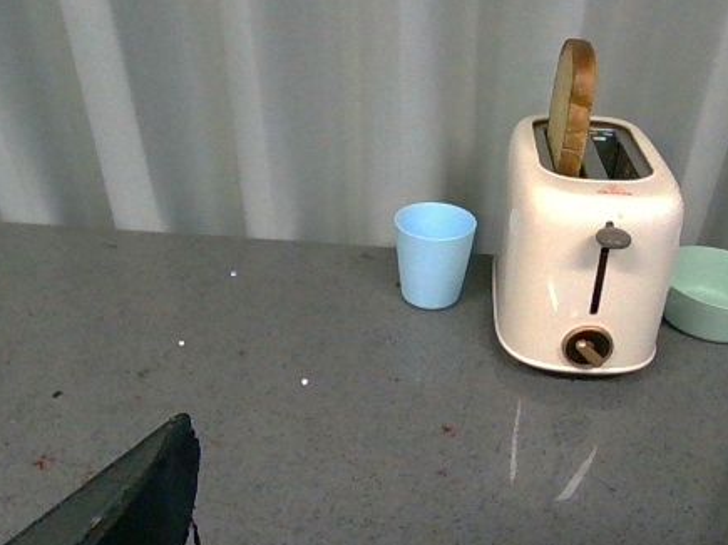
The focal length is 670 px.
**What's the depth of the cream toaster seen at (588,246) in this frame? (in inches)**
19

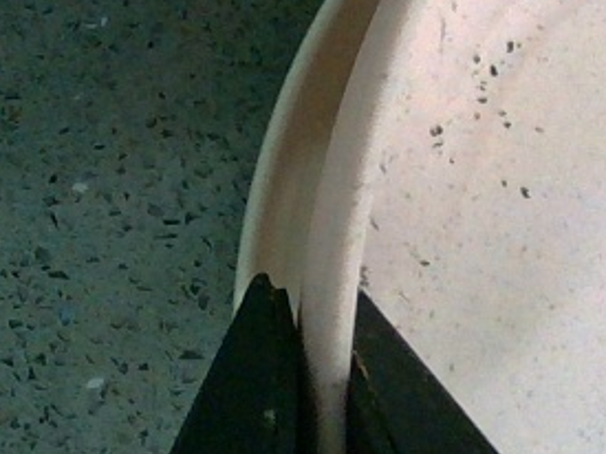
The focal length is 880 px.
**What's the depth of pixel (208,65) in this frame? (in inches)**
7

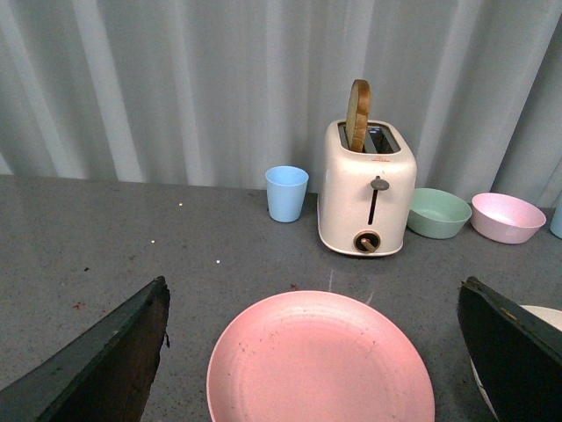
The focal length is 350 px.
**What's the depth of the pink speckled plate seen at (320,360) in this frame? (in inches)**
16

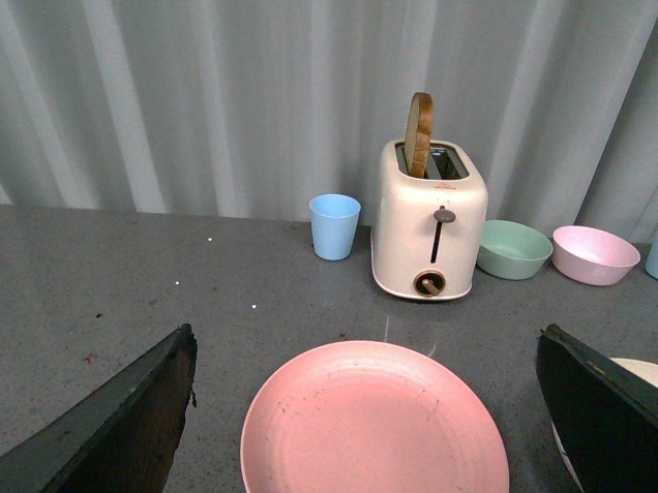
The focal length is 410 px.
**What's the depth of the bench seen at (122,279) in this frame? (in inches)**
23

